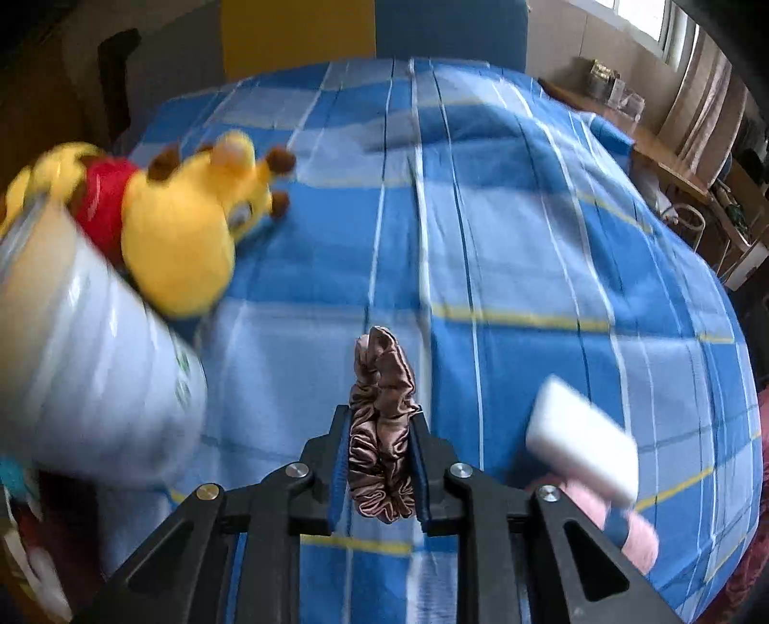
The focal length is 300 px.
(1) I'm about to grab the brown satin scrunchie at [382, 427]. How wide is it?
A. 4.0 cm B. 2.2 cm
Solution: B
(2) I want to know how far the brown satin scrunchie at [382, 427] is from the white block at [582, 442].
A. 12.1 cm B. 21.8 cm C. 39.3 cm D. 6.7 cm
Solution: A
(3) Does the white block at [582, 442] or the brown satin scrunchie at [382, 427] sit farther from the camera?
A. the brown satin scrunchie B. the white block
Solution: B
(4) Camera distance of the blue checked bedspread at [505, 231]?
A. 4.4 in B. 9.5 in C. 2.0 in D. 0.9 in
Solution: B
